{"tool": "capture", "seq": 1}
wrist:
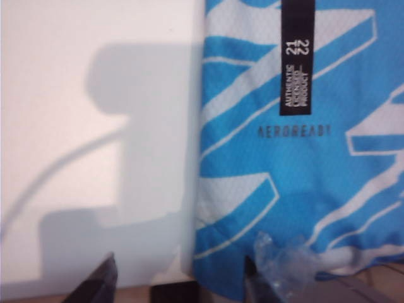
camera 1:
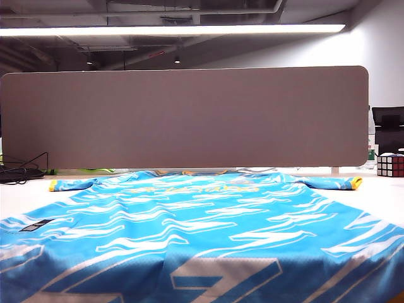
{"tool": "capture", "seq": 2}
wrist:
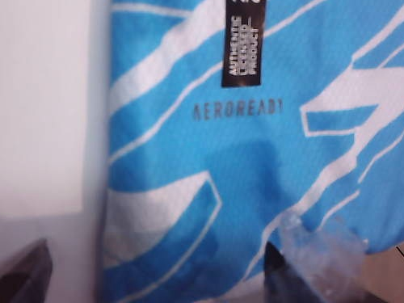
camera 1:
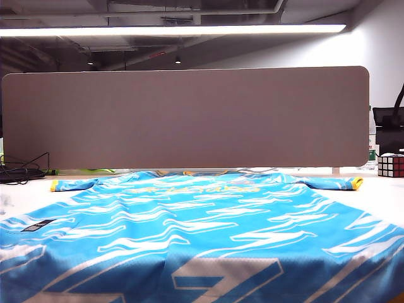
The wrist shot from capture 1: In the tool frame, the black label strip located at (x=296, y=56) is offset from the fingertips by 49 mm right, 54 mm up and 69 mm forward.
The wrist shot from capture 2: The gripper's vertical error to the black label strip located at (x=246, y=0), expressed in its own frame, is 54 mm up.
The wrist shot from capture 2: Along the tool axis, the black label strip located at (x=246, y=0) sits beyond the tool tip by 51 mm.
